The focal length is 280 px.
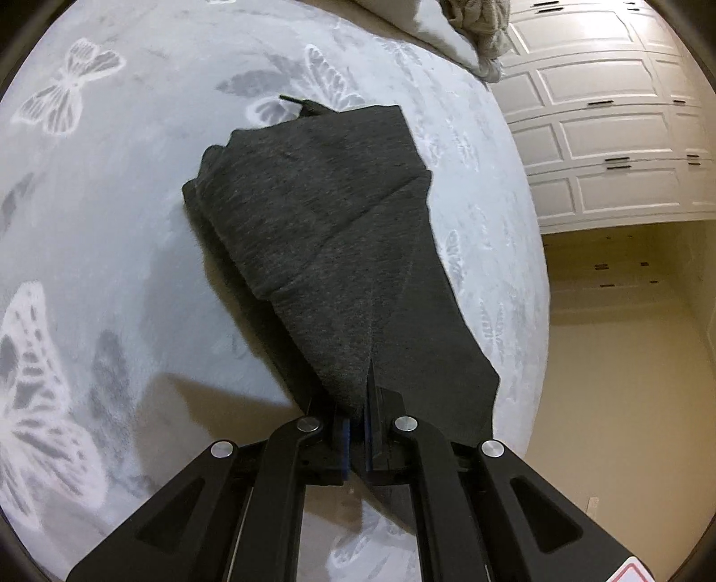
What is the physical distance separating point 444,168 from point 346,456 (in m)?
0.334

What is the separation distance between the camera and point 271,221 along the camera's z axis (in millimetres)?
103

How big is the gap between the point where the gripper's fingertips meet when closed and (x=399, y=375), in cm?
6.5

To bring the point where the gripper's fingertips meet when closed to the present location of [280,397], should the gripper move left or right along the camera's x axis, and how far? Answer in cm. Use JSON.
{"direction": "left", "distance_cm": 3.8}

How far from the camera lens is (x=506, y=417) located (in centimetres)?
45.8

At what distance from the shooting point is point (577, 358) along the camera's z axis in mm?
1957

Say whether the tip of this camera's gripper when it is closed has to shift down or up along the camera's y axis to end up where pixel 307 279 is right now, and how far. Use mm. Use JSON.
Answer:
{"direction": "up", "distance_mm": 43}

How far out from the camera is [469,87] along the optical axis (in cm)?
54.1

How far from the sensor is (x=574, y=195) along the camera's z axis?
141.0 cm

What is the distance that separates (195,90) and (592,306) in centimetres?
348.7

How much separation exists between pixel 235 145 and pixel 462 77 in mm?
738

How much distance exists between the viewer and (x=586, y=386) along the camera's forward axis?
1.678 m

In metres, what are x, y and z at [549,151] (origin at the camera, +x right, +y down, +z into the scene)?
(1.301, -1.023, 1.354)

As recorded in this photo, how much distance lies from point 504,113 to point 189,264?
6.899ft

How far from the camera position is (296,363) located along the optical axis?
12.7cm

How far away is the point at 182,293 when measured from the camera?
0.094 metres

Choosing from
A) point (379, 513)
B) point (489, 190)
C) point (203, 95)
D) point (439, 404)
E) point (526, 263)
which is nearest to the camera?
point (203, 95)

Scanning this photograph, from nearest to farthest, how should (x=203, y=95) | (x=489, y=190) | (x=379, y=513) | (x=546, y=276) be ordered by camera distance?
(x=203, y=95) < (x=379, y=513) < (x=489, y=190) < (x=546, y=276)

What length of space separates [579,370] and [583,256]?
2.110 meters

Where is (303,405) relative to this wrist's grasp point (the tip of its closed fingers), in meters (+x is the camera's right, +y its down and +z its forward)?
(-0.028, 0.018, 0.001)

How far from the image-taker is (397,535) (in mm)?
187

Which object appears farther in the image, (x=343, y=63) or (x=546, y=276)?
(x=546, y=276)

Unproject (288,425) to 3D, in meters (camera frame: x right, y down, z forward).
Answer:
(-0.022, 0.038, 0.076)

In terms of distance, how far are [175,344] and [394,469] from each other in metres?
0.090

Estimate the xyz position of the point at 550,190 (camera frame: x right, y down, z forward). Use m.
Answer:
(1.358, -0.785, 1.516)

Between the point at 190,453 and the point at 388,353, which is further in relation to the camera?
the point at 388,353

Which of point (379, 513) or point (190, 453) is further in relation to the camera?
point (379, 513)
